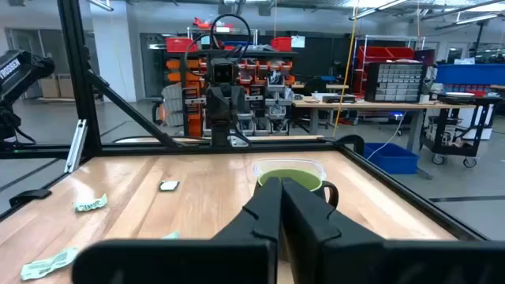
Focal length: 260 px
If the green-and-white packet at 35,269 were pushed a little toward the left edge of the frame, would it get farther from the centre?
Options: yes | no
Answer: yes
If a visual-servo error is the green-and-white packet at 35,269's pixel position minus the mug at 304,177's, does the x part of that error point right or left?
Options: left | right
Answer: left
Swiping the mug at 304,177 toward the gripper: left or right, from the camera's view?
Options: left | right
Answer: left
